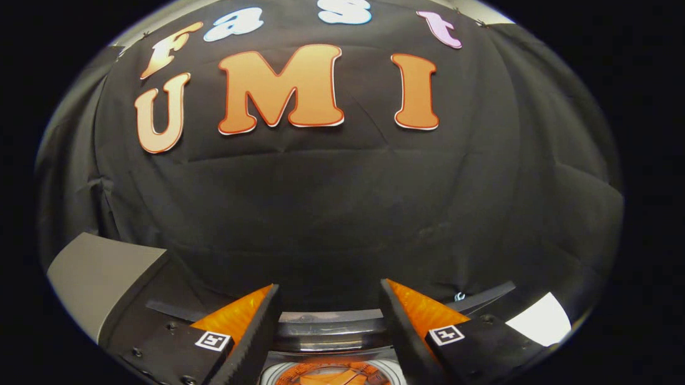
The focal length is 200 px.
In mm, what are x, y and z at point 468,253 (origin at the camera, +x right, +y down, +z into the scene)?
(573, 299, 729)

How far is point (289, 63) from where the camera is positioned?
0.446 metres

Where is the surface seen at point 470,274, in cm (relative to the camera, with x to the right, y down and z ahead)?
(65.8, 45.2, 77.5)

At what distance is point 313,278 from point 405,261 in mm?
360

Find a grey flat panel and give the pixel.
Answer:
(101, 275)

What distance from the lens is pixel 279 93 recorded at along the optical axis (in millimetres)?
478

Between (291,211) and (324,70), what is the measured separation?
19.61 inches

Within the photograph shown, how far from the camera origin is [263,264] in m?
0.647

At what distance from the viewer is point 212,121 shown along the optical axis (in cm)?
47.7

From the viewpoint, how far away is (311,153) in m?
0.553

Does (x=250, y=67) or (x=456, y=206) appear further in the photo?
(x=456, y=206)

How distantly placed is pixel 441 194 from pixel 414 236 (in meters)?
0.192

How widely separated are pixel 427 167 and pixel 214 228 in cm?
75.5

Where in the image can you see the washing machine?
(333, 334)

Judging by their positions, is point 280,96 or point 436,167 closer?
point 280,96

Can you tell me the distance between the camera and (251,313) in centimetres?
9.0

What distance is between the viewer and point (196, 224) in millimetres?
581

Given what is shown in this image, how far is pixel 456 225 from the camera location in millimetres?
677
